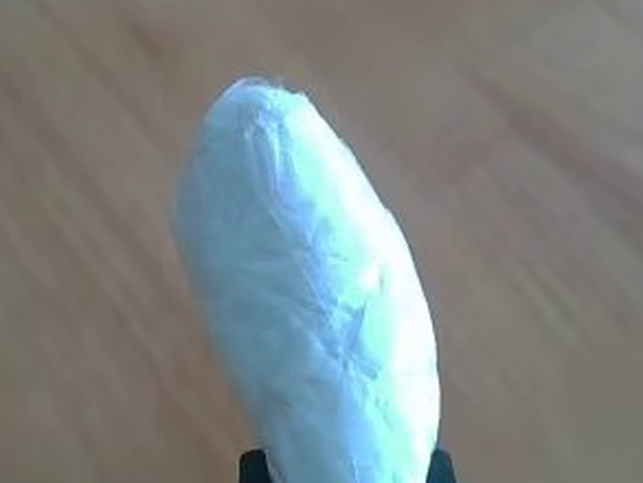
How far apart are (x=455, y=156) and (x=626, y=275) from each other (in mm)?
68

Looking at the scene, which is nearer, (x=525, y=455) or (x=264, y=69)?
(x=525, y=455)

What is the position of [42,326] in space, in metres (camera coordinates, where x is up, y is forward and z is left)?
(-0.024, 0.242, 0.079)

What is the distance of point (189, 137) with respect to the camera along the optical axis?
0.283 meters

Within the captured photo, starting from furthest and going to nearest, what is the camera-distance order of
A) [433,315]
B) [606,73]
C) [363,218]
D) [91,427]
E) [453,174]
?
1. [606,73]
2. [453,174]
3. [433,315]
4. [91,427]
5. [363,218]

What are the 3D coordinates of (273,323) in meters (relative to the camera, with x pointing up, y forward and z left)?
(-0.015, 0.153, 0.009)

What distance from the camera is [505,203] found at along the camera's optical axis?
29.1 centimetres

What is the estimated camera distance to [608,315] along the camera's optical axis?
0.276 m

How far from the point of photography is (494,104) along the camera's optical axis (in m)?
0.311

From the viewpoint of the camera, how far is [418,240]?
0.277m

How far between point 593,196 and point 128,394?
16.9cm

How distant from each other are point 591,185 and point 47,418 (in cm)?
19.4

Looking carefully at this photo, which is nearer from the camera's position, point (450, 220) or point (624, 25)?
point (450, 220)

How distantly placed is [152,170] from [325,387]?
144mm

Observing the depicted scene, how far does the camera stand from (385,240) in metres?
0.158

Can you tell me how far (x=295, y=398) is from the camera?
5.91 inches

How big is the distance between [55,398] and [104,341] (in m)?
0.021

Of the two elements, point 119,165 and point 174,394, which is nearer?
point 174,394

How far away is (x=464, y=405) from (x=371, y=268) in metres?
0.112

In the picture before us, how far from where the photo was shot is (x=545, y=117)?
0.312 meters

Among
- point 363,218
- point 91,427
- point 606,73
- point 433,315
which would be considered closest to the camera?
point 363,218

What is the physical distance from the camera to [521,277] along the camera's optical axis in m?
0.277

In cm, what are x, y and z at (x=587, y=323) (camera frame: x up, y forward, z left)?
(-2.6, 27.3, -8.3)
